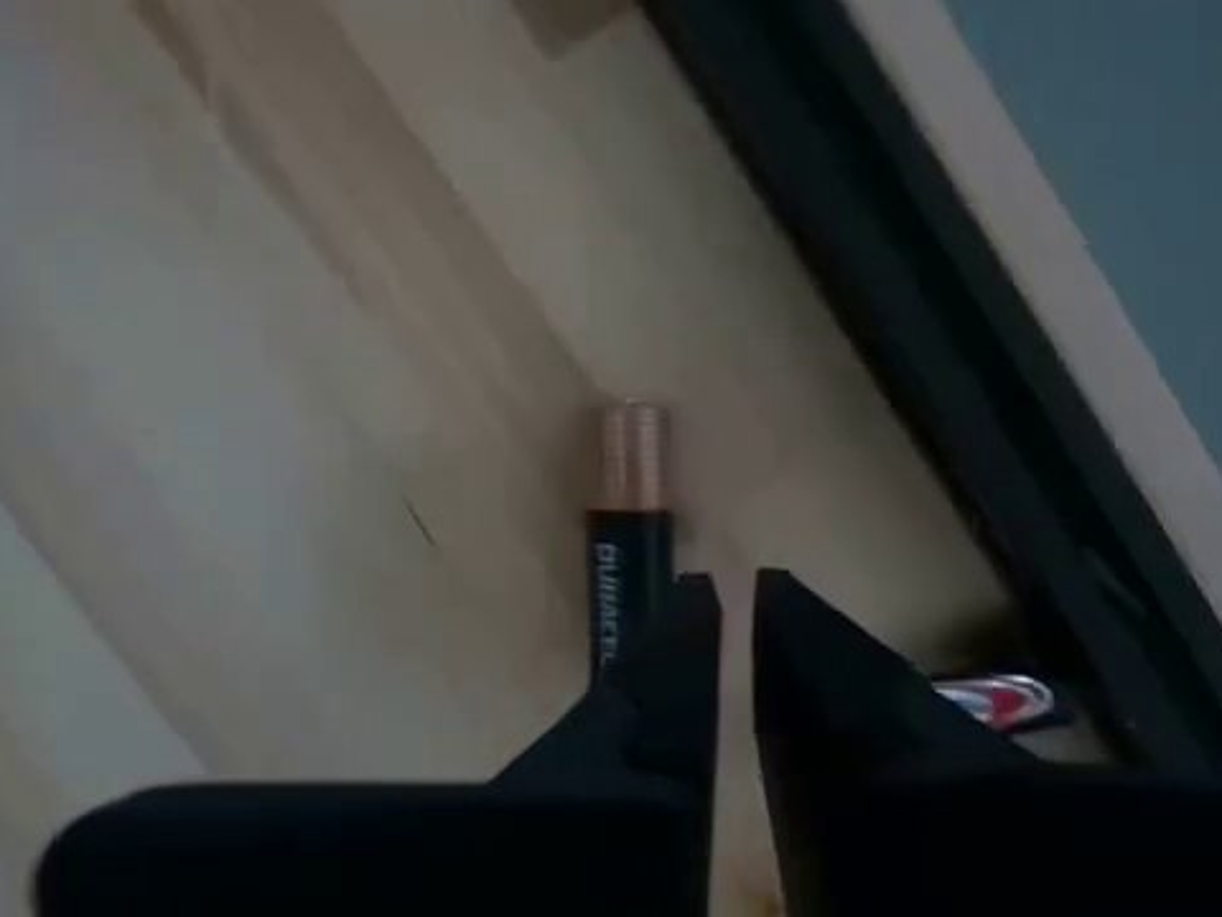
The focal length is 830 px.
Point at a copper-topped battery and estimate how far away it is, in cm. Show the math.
Position in the image: (635, 424)
Edge pixels: (633, 401), (633, 510)
Apparent size = 510 - 401 = 109 px
Actual size: about 1.7 cm
Depth = focal length * actual size / apparent size = 830 * 1.7 / 109 = 12.9 cm
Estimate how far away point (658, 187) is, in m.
0.132
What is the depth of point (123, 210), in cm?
13.3
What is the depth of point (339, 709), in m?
0.140
